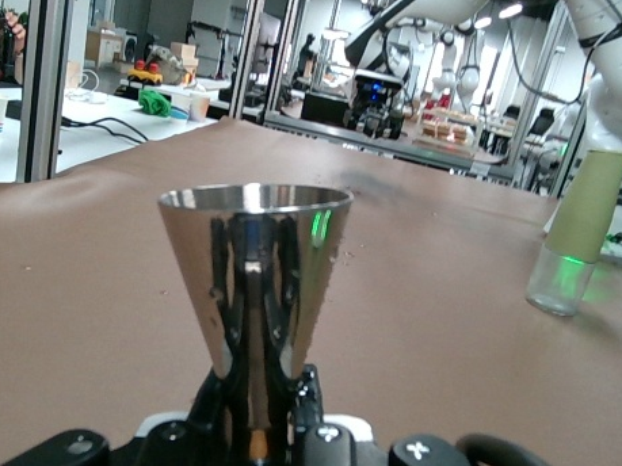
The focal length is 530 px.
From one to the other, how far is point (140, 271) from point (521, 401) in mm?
411

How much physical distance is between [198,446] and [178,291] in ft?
1.493

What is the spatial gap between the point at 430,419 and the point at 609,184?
1.475ft

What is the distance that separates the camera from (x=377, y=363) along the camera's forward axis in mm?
513

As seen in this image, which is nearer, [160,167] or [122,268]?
[122,268]

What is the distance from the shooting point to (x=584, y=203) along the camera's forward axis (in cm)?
71.9

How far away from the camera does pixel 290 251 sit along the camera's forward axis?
108mm

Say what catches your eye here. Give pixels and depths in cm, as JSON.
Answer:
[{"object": "bottle", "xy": [582, 233], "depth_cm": 72.5}, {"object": "metal cup", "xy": [254, 283], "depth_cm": 10.9}]

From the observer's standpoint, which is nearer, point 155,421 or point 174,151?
point 155,421

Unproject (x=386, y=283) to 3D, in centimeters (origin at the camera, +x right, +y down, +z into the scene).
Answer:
(10.2, 6.8, 71.8)

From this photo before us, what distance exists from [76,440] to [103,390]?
298 mm

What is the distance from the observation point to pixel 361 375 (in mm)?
485

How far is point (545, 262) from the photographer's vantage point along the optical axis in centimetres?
76.7

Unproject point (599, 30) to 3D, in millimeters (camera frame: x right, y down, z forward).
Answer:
(570, -401, 1032)

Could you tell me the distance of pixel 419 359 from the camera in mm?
539

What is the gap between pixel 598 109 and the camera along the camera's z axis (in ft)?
3.669

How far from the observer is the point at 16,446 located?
318mm
